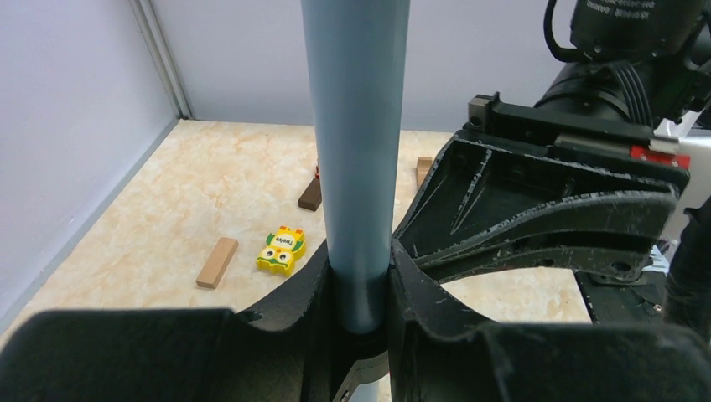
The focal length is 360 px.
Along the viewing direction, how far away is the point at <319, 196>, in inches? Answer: About 22.7 inches from the camera.
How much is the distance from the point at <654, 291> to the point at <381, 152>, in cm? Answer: Around 54.4 centimeters.
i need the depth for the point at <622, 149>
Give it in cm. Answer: Its depth is about 15.3 centimeters.
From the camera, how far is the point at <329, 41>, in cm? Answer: Depth: 6.3 centimeters.
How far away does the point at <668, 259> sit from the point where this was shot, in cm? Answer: It's about 49.5 centimeters away.
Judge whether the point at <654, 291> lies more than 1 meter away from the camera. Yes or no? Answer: No
